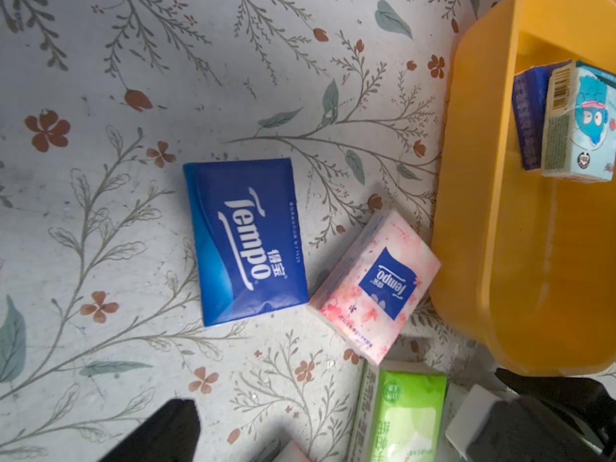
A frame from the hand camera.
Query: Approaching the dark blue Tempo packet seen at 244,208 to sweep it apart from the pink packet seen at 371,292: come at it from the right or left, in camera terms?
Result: right
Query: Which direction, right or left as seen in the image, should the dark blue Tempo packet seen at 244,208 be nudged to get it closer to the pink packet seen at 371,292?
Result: right
